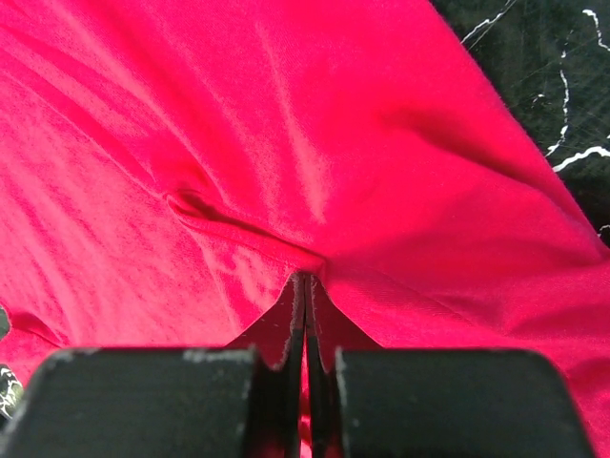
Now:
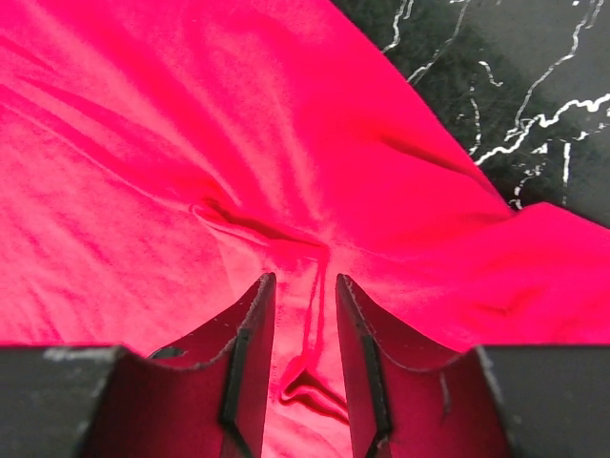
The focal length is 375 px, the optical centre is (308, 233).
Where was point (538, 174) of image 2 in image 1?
out of view
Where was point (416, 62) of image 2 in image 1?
[479, 12]
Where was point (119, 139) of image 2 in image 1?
[101, 107]
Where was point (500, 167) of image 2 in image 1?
[594, 177]
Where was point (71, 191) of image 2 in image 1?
[60, 163]
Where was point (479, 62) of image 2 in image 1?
[583, 11]
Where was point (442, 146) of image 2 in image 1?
[504, 141]
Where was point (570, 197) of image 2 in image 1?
out of view
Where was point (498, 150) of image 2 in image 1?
[594, 151]
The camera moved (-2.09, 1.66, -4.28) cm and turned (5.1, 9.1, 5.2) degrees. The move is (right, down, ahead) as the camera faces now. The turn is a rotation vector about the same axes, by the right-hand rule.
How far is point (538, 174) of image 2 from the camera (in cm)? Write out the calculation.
In image 1: out of view, so can't triangulate
Depth: about 16.7 cm
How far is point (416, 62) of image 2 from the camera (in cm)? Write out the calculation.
In image 1: (479, 12)
Lens distortion: small
Corrected for the turn = (479, 12) rotated by (-5.1, -9.1, -5.2) degrees = (389, 54)
Disparity in x = 389 - 416 = -27 px
Pixels from centre = 389 - 308 = 81 px
Depth = (focal length * move right - pixels from centre * move ahead) / disparity = (375 * (-2.09) - 81 * (-4.28)) / (-27) = (-783.75 - (-346.68)) / (-27) = -437.07 / (-27) = 16.2 cm
